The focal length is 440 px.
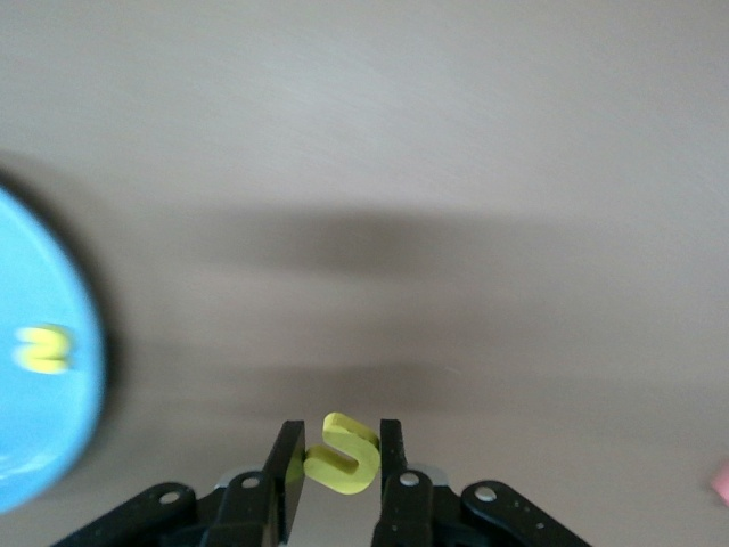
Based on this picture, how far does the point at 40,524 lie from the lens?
0.847 ft

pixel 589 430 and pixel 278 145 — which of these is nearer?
pixel 278 145

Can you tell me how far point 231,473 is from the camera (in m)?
0.235

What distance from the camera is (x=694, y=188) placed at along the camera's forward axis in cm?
22.0

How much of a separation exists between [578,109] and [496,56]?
0.047 meters

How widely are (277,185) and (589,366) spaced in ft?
0.634

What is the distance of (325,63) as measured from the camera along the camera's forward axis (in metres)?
0.205

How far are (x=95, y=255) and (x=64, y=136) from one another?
0.192ft

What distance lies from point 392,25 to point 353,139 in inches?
2.11

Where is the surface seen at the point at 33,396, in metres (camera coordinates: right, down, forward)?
(-0.176, 0.062, 0.231)

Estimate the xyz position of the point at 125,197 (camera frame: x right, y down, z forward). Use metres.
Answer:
(-0.120, -0.040, 0.217)

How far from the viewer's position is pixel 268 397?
0.243m

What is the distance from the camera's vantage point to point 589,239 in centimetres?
22.6

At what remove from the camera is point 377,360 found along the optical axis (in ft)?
0.786

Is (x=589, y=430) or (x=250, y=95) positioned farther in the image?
(x=589, y=430)

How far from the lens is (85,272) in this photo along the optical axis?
8.84 inches

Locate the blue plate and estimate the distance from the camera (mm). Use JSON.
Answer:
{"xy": [47, 456], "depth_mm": 231}
